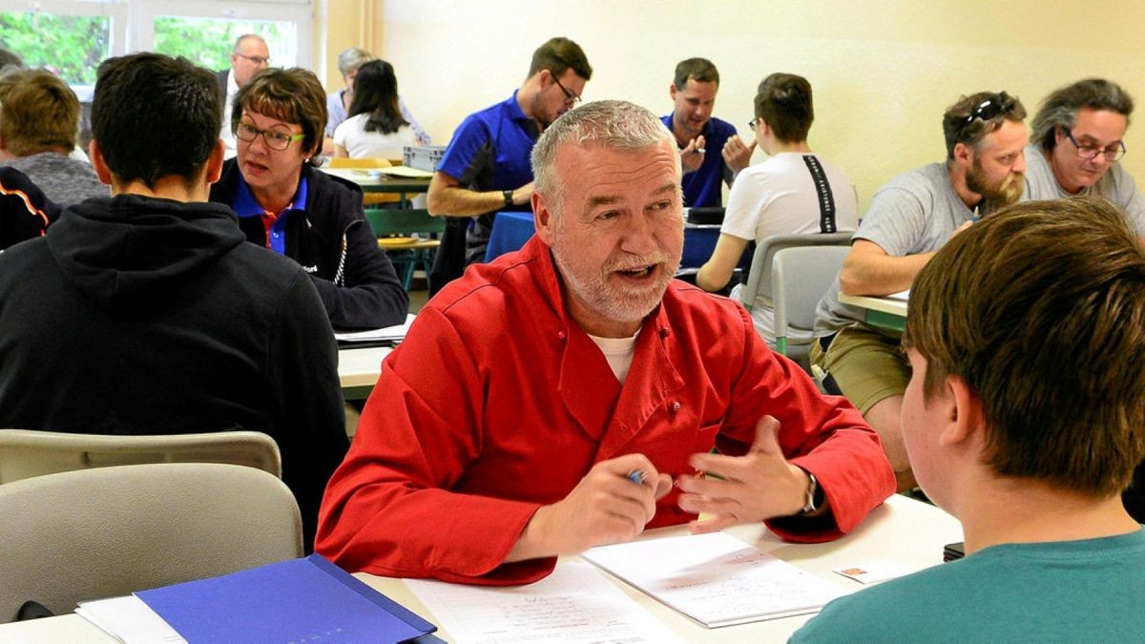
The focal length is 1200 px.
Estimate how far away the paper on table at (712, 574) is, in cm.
157.5
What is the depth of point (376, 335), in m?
3.088
